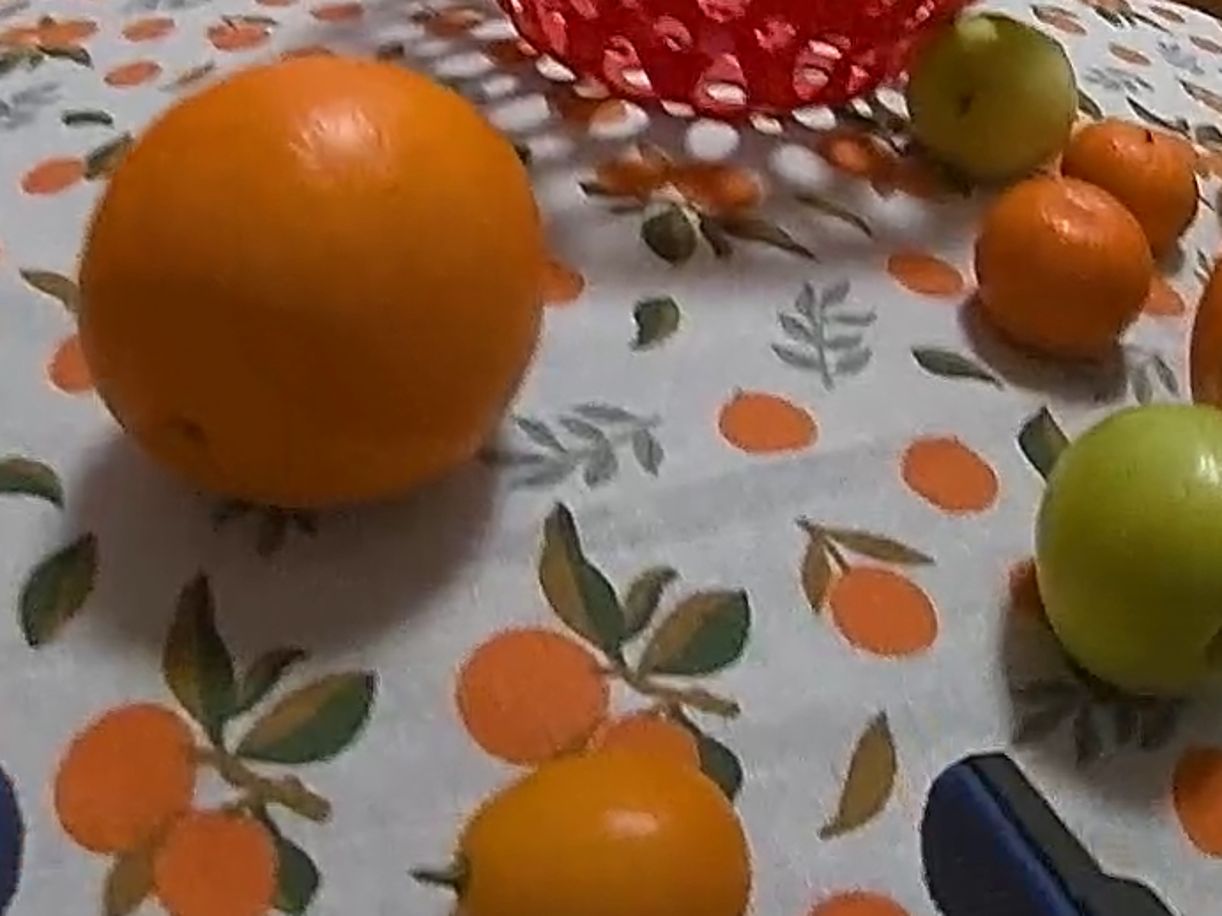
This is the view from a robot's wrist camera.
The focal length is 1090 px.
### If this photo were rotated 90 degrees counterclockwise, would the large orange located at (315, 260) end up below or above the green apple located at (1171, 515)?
below

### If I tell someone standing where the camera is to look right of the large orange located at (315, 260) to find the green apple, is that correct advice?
yes

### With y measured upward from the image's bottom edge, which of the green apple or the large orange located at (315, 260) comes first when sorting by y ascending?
the green apple

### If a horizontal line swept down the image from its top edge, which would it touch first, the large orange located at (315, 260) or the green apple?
the large orange

